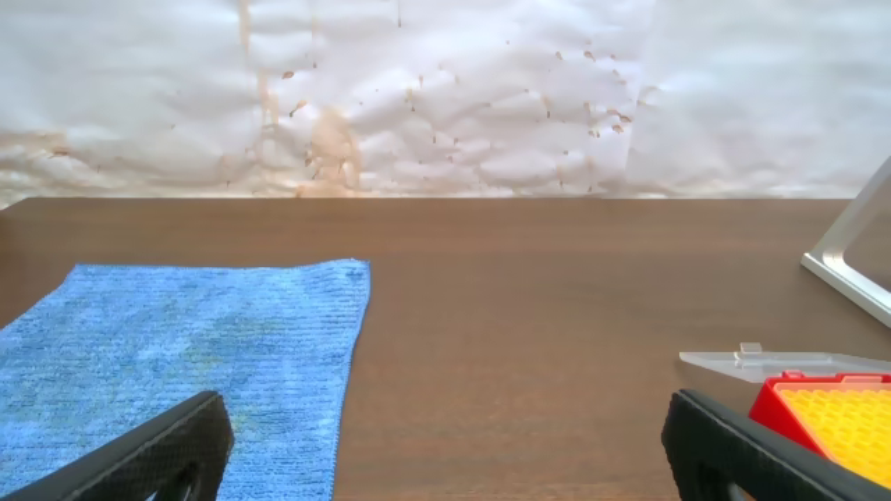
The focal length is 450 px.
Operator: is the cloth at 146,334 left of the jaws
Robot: Yes.
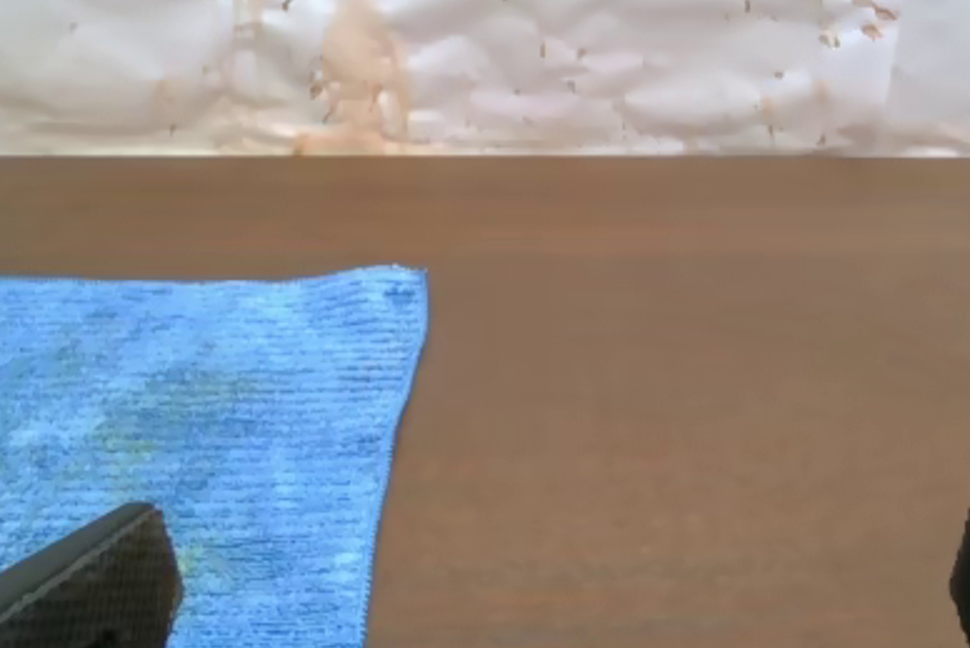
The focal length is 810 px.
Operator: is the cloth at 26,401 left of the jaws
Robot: Yes.
